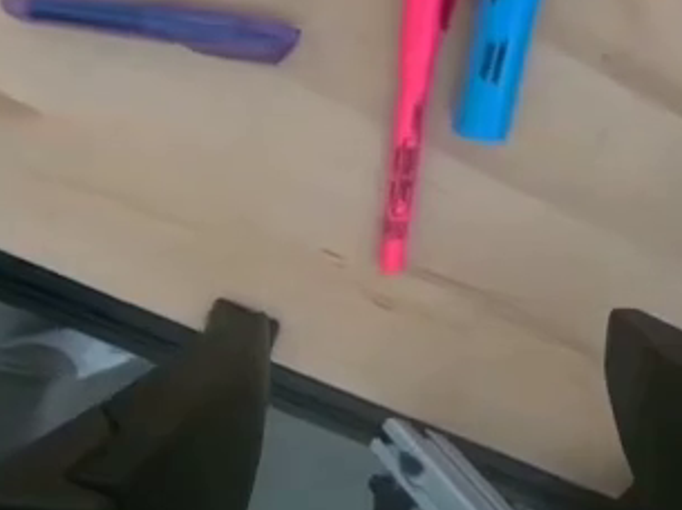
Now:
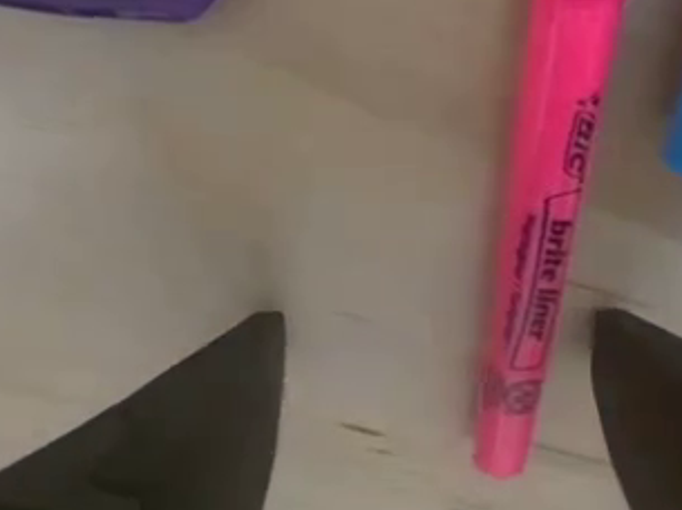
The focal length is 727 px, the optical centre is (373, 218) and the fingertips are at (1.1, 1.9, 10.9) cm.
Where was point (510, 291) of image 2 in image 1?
[391, 180]
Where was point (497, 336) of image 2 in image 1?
[387, 202]
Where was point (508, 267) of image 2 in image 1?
[391, 169]
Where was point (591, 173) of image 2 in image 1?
[424, 131]
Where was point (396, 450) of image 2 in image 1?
[346, 265]
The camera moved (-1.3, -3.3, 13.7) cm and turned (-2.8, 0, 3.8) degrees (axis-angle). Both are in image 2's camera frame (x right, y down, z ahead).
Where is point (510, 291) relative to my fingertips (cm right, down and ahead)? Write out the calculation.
In image 1: (391, 180)
Lens distortion: small
With the camera's turn undone = (391, 180) rotated by (2.8, 0, -3.8) degrees = (387, 143)
Disparity in y = 143 − 291 = -148 px
Pixels from centre = 143 − 218 = -75 px
Depth = (focal length × move down − pixels from centre × move ahead) / disparity = (727 × (-3.3) − (-75) × 13.7) / (-148) = (-2399.1 − (-1027.5)) / (-148) = -1371.6 / (-148) = 9.3 cm
Right of the camera = (x − centre x) × depth / focal length = (510 − 373) × 9.3 / 727 = 1.8 cm
Down from the camera = (y − centre y) × depth / focal length = (291 − 218) × 9.3 / 727 = 0.9 cm
Offset = (right, down, depth) − fingertips = (1.8, 0.9, 9.3) − (1.1, 1.9, 10.9) = (0.7, -1.0, -1.6) cm
Between the fingers? maybe
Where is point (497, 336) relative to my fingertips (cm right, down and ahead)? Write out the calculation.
In image 1: (387, 202)
Lens distortion: small
With the camera's turn undone = (387, 202) rotated by (2.8, 0, -3.8) degrees = (385, 166)
Disparity in y = 166 − 336 = -170 px
Pixels from centre = 166 − 218 = -52 px
Depth = (focal length × move down − pixels from centre × move ahead) / disparity = (727 × (-3.3) − (-52) × 13.7) / (-170) = (-2399.1 − (-712.4)) / (-170) = -1686.7 / (-170) = 9.9 cm
Right of the camera = (x − centre x) × depth / focal length = (497 − 373) × 9.9 / 727 = 1.7 cm
Down from the camera = (y − centre y) × depth / focal length = (336 − 218) × 9.9 / 727 = 1.6 cm
Offset = (right, down, depth) − fingertips = (1.7, 1.6, 9.9) − (1.1, 1.9, 10.9) = (0.6, -0.3, -1.0) cm
Between the fingers? yes
